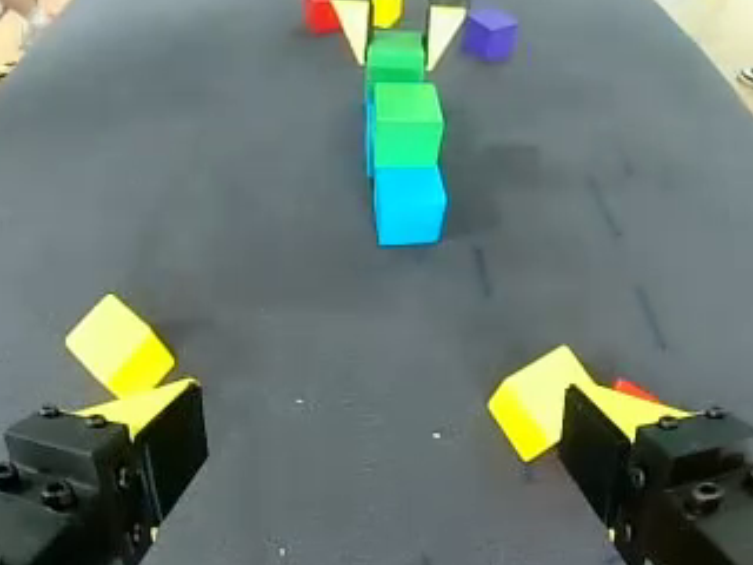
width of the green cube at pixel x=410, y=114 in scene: 3.0 cm
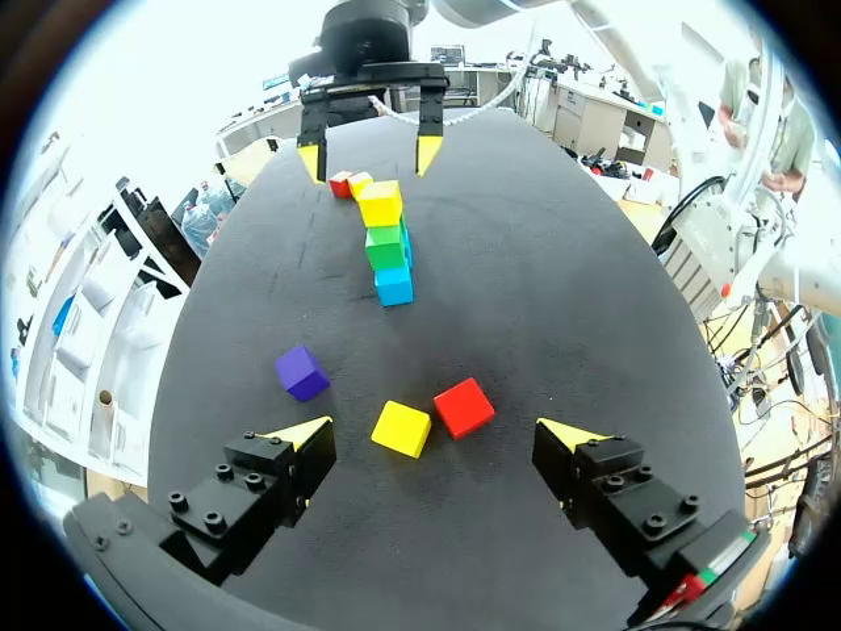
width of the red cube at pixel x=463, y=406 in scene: 3.2 cm
